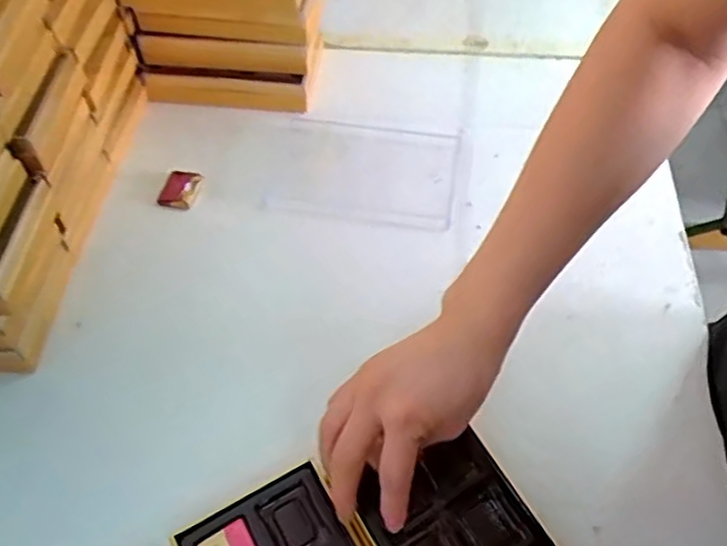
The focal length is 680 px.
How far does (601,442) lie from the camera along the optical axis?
1.645 feet

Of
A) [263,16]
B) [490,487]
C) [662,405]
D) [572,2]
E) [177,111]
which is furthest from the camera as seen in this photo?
[572,2]

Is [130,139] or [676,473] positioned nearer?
[676,473]

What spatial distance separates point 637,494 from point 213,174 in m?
0.46

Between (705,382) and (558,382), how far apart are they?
0.11 meters

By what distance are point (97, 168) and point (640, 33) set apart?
474 mm

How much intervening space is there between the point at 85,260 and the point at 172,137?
0.17m

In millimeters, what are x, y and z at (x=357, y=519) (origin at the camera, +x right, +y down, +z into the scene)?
(-3, 149, 409)

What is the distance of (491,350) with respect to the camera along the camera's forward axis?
1.299 feet

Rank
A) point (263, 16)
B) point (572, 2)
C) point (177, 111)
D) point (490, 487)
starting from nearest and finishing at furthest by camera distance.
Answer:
point (490, 487) → point (263, 16) → point (177, 111) → point (572, 2)

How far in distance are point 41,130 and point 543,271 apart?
1.232 feet

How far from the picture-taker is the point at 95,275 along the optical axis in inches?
22.11

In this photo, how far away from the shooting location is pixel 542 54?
74.8 centimetres

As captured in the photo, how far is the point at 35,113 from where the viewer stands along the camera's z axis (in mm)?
495

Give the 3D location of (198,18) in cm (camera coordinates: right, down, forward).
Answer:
(-15.9, -24.4, 64.7)

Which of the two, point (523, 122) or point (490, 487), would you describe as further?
point (523, 122)

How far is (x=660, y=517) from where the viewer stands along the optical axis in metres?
0.46

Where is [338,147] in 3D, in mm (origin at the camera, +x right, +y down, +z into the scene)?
(-24, -124, 667)

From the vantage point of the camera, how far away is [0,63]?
1.477 feet

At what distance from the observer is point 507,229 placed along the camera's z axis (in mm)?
403

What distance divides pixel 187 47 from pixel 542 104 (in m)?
0.36

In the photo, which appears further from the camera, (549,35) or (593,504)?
(549,35)

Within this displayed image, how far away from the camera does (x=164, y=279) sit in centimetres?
57.8
